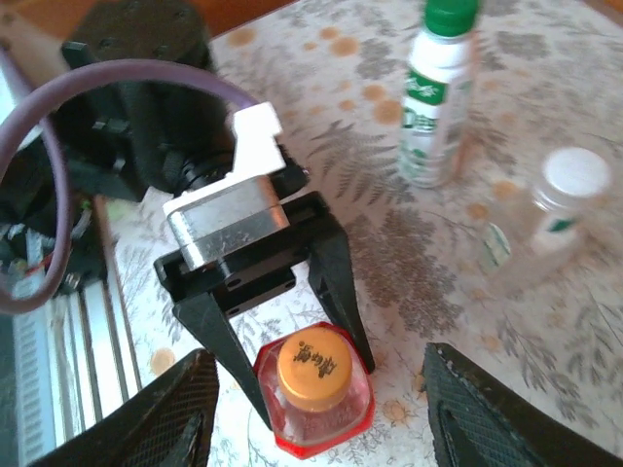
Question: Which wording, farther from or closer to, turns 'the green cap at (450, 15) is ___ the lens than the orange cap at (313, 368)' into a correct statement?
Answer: farther from

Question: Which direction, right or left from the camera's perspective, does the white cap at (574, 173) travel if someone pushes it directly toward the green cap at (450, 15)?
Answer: left

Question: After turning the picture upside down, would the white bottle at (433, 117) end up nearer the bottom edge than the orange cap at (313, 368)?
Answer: yes

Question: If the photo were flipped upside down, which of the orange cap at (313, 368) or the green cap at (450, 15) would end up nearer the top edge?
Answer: the orange cap

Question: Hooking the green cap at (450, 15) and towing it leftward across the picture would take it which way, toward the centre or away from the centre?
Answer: toward the centre

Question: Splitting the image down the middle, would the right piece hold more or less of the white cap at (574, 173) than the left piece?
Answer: more

